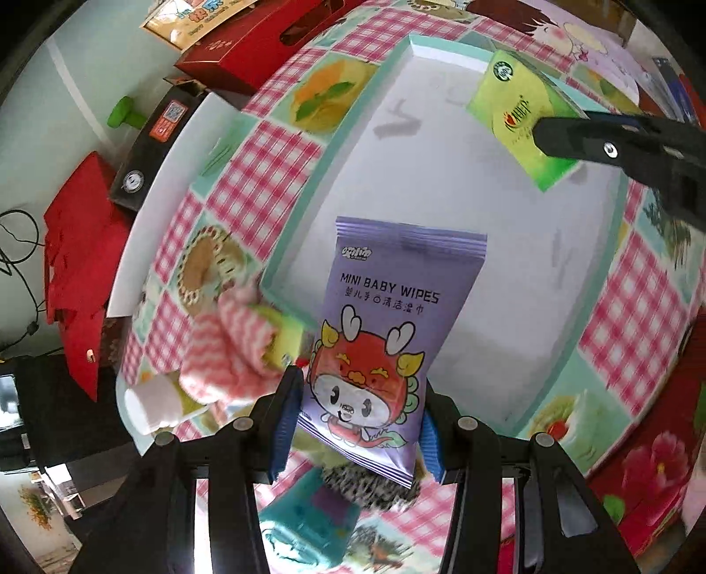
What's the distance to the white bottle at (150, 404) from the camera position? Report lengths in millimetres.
The depth is 193 mm.

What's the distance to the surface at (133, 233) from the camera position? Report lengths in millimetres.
The depth is 294 mm.

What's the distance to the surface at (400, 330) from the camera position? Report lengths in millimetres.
The depth is 88 mm.

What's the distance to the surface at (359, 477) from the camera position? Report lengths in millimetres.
The depth is 189 mm.

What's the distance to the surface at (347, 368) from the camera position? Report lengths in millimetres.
The depth is 93 mm.

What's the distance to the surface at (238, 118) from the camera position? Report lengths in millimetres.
The depth is 256 mm.

